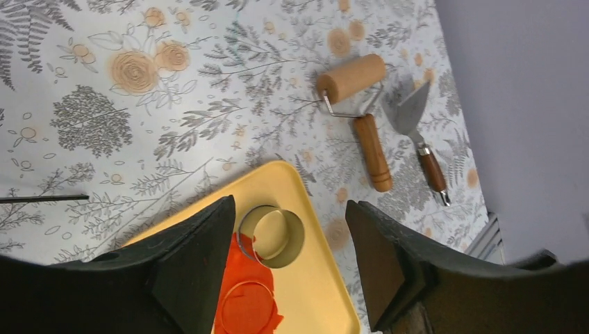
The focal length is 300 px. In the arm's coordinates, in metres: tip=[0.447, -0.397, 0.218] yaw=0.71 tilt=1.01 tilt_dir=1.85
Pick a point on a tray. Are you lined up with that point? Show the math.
Tray: at (313, 302)
Where the gripper would land if lowered straight down: (191, 188)
Error right in the image ≈ 0.162 m
Error up in the image ≈ -0.159 m
Image right, in the arm's axes = (cos(yaw), sin(yaw)) = (cos(0.71), sin(0.71)) = (0.758, 0.652)
Image up, in the arm's axes = (-sin(yaw), cos(yaw)) = (-0.652, 0.758)
Move = error right × image right + error up × image up = 0.162 × (0.758, 0.652) + (-0.159) × (-0.652, 0.758) = (0.226, -0.015) m
Goal = tip + move = (0.447, -0.397) + (0.226, -0.015) = (0.673, -0.412) m
Distance to move = √(0.226² + (-0.015)²) = 0.226 m
Lined up (within 0.02 m)? 0.226 ≥ 0.02, so no
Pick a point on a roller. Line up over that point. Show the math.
Roller: at (349, 79)
Where the gripper would land if lowered straight down: (191, 188)
Error right in the image ≈ 0.177 m
Error up in the image ≈ 0.133 m
Image right, in the arm's axes = (cos(yaw), sin(yaw)) = (cos(0.71), sin(0.71)) = (0.758, 0.652)
Image up, in the arm's axes = (-sin(yaw), cos(yaw)) = (-0.652, 0.758)
Move = error right × image right + error up × image up = 0.177 × (0.758, 0.652) + 0.133 × (-0.652, 0.758) = (0.047, 0.216) m
Goal = tip + move = (0.447, -0.397) + (0.047, 0.216) = (0.494, -0.181) m
Distance to move = √(0.047² + 0.216²) = 0.221 m
Lined up before moving (within 0.02 m)? 0.221 ≥ 0.02, so no
